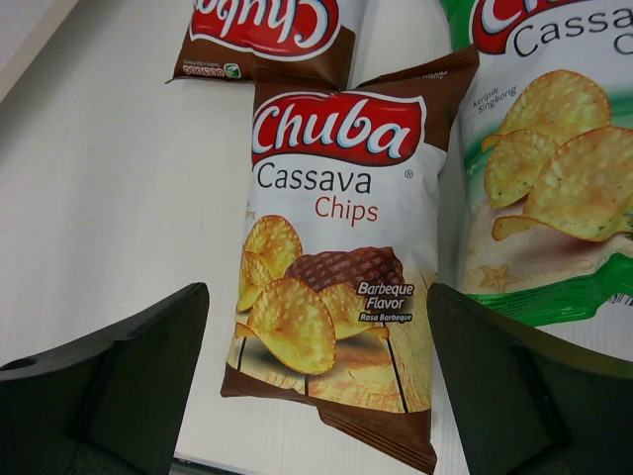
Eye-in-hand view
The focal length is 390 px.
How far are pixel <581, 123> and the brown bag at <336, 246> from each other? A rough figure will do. Around 15 cm, point to point.
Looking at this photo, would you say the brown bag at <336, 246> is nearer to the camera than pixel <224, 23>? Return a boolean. True
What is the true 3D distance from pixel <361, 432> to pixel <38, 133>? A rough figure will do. I'd say 49 cm.
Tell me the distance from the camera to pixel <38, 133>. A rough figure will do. It's about 46 cm away.
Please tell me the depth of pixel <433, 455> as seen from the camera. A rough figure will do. 25 cm or so.
